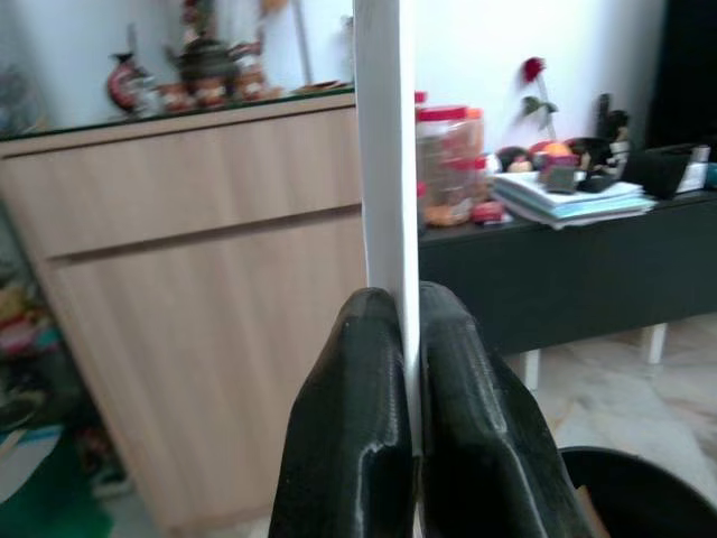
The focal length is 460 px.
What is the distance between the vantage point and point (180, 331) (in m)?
0.777

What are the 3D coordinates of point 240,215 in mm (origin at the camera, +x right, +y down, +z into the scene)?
(-191, -81, 721)

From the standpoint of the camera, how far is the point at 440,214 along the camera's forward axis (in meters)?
1.028

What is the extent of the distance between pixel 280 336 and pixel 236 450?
25.8 cm

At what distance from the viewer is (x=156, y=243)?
0.718 m

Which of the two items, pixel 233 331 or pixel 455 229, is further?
pixel 455 229

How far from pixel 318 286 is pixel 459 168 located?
45.1cm

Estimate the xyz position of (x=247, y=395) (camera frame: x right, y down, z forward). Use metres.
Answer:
(-0.210, 0.238, 0.839)

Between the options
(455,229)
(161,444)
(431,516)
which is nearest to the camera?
(431,516)

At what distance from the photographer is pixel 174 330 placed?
0.775 m

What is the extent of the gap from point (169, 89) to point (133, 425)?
59.1 centimetres

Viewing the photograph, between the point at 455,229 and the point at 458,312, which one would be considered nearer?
the point at 458,312

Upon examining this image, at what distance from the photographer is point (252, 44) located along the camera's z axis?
36.42 inches

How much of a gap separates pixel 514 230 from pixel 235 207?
59.2 centimetres

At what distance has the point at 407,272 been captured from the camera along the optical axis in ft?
0.242

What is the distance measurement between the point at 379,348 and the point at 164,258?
0.734 metres

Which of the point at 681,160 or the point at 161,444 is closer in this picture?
the point at 161,444

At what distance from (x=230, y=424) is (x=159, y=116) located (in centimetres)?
55.5

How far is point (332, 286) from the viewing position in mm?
793

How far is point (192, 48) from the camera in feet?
2.514

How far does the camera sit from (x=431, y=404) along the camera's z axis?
6.4 cm

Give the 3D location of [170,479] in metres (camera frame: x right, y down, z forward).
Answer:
(-0.366, 0.410, 0.871)

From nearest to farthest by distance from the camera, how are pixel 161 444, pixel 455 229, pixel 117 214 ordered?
pixel 117 214
pixel 161 444
pixel 455 229
